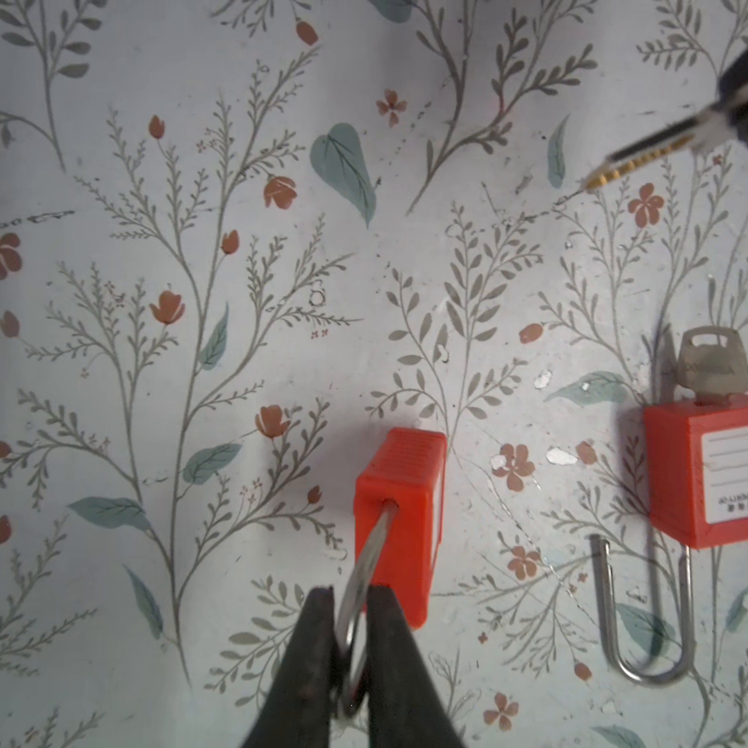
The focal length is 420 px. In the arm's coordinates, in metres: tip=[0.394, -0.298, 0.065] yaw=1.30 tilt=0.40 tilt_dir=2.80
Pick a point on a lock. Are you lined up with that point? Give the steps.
Lock: at (716, 434)
Going straight down, the gripper lands at: (341, 501)
Offset right in the picture ≈ 0.130 m
Offset up in the picture ≈ 0.026 m
Picture right, in the arm's axes = (cos(yaw), sin(yaw)) = (cos(1.30), sin(1.30)) = (0.267, 0.964)
Picture up, in the arm's axes = (-sin(yaw), cos(yaw)) = (-0.964, 0.267)
Move = offset right * picture right + offset up * picture up = 0.130 * (0.267, 0.964) + 0.026 * (-0.964, 0.267) = (0.010, 0.132) m
Goal = tip + move = (0.394, -0.298) + (0.010, 0.132) = (0.404, -0.166) m
Length of the move = sqrt(0.010^2 + 0.132^2) = 0.132 m
Lined up (within 0.02 m)? 0.132 >= 0.02, so no
